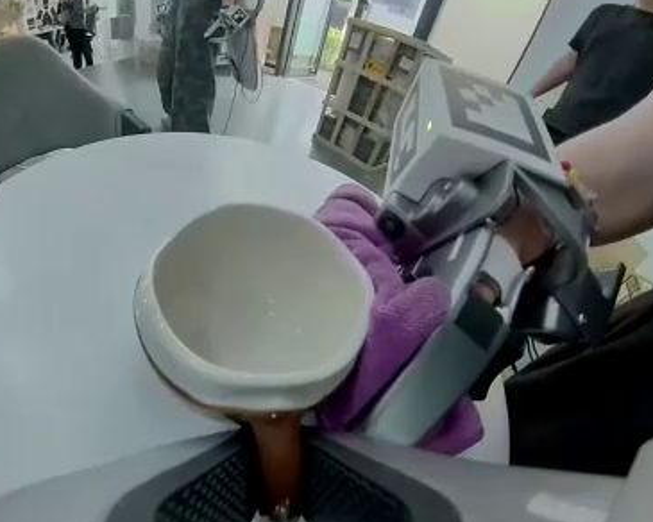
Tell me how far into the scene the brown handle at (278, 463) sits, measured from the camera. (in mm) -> 83 mm
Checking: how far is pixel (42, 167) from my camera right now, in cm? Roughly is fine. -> 19 cm
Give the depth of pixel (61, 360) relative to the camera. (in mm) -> 107 mm
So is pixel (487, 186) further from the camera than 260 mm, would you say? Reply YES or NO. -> NO
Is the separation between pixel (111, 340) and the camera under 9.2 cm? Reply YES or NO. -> NO
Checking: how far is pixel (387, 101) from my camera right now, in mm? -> 2179 mm
